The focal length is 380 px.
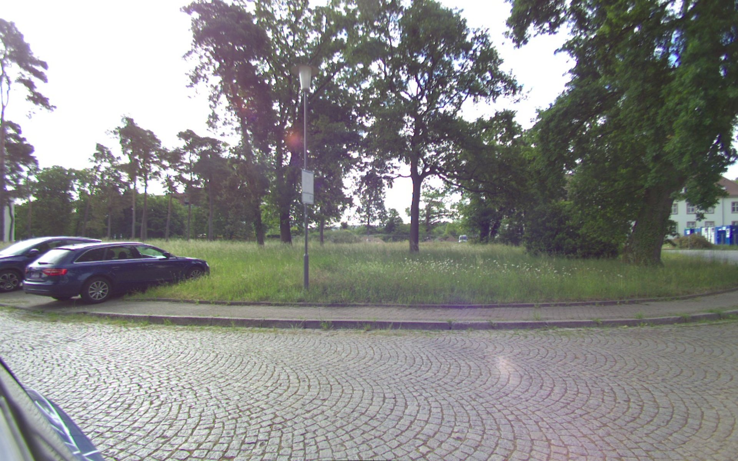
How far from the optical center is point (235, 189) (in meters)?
30.6

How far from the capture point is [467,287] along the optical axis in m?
8.88

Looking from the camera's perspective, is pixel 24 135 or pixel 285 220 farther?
pixel 24 135

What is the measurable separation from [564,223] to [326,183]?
21012mm

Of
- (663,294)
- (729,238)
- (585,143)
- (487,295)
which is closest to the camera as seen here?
(487,295)

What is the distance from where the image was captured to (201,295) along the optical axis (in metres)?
9.06

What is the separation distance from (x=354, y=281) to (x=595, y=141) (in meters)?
14.2

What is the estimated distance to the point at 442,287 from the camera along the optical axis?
29.1 ft

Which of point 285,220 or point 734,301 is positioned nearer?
point 734,301

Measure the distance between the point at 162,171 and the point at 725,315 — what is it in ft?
268

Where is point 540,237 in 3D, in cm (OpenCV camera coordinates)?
(1100, 53, 2379)

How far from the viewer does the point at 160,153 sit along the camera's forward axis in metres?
65.3

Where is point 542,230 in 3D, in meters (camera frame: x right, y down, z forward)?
(12.03, 0.09, 25.80)

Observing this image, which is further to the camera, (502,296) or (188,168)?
(188,168)

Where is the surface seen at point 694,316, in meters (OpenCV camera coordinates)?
(6.27, 1.61, 7.25)

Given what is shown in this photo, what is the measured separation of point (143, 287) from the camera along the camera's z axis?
1024 centimetres

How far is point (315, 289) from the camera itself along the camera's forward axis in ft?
28.9

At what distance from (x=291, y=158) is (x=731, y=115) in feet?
113

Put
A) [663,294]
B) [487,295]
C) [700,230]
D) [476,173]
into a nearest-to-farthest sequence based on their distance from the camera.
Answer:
[487,295]
[663,294]
[476,173]
[700,230]

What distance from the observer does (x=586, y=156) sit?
17714 millimetres

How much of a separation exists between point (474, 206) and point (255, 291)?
41355 millimetres

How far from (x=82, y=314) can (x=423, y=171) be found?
19771mm

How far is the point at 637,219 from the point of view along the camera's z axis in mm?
16300
